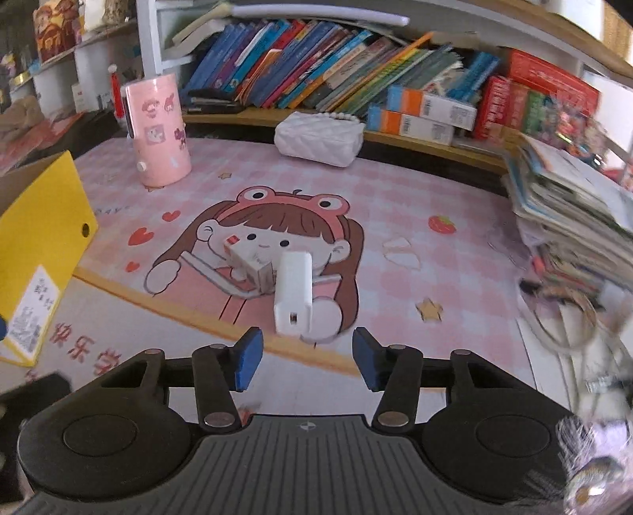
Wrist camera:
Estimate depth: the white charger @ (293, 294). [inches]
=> 7.8
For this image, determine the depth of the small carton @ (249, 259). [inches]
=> 9.6
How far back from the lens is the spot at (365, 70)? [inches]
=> 17.1
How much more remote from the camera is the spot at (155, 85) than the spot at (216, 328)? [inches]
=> 2.6
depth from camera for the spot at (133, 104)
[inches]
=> 11.7
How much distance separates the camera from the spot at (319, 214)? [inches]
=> 13.4
